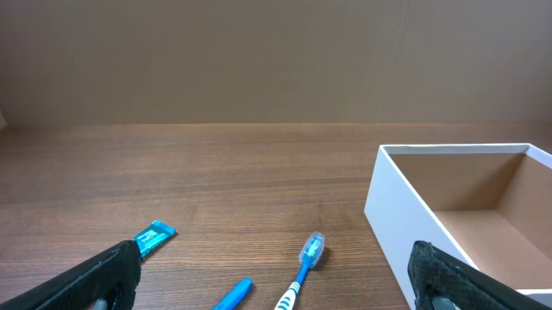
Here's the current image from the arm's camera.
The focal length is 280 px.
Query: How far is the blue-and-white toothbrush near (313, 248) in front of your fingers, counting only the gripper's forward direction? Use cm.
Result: 14.9 centimeters.
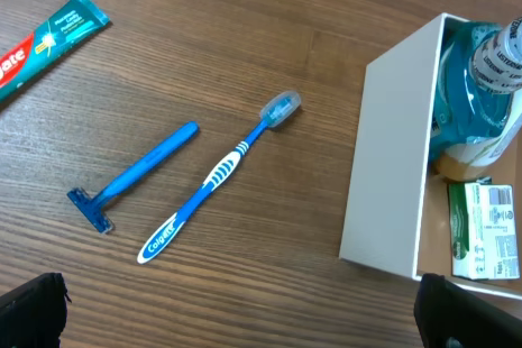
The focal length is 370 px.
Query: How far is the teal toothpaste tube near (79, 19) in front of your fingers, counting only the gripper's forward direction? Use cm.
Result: 24.2 centimeters.
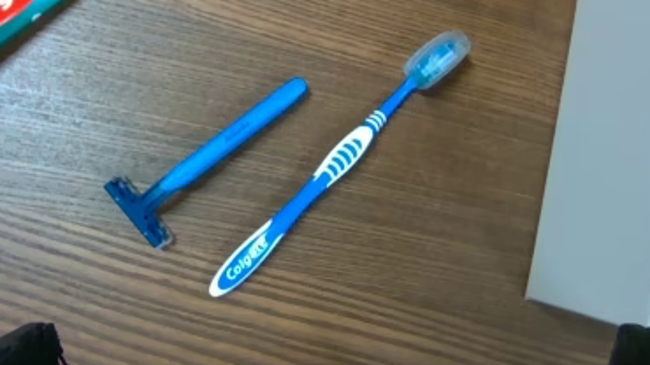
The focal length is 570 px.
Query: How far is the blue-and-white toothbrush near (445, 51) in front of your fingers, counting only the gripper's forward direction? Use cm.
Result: 22.6 centimeters.
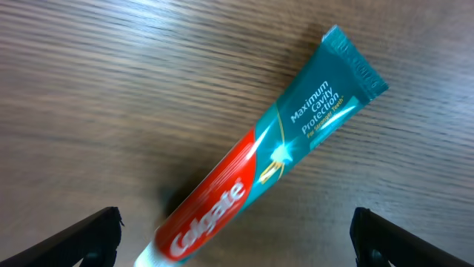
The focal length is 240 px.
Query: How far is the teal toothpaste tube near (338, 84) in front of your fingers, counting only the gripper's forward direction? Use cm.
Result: 2.2 centimeters.
